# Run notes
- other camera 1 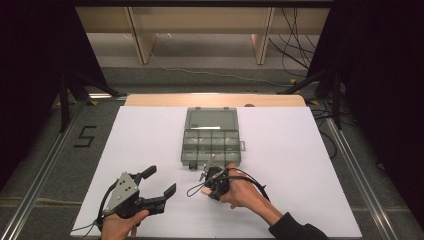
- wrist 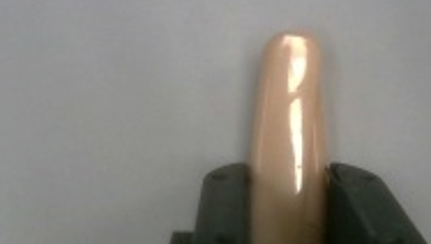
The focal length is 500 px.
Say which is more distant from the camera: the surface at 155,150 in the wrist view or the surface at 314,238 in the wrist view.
surface at 155,150 in the wrist view
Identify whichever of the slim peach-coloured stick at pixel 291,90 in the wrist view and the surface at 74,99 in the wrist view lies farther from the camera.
surface at 74,99 in the wrist view
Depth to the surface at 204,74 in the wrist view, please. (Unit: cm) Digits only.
11.6
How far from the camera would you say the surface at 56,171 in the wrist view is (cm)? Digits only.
11.6
